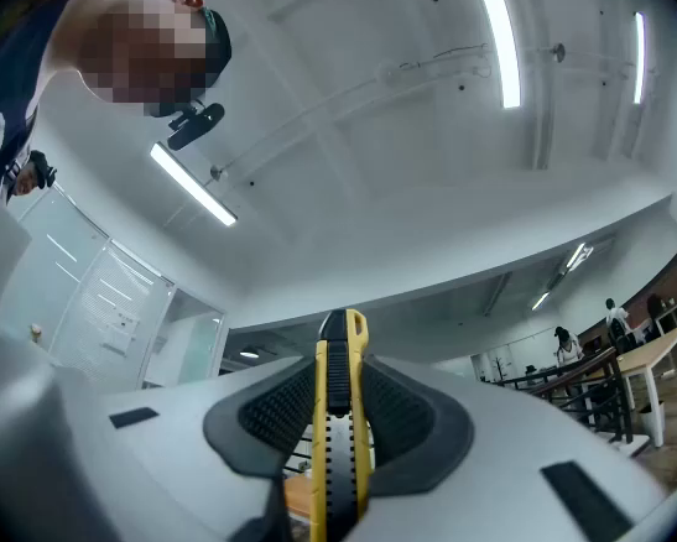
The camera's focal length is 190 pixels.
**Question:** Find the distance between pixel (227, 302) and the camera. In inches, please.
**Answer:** 116 in

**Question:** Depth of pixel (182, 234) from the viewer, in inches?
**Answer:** 103 in

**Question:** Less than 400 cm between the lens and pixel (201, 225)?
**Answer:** yes

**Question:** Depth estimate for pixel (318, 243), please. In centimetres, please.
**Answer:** 299 cm

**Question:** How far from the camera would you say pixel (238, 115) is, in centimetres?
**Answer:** 179 cm

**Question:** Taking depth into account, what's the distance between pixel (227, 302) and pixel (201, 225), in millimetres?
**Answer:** 1475 mm

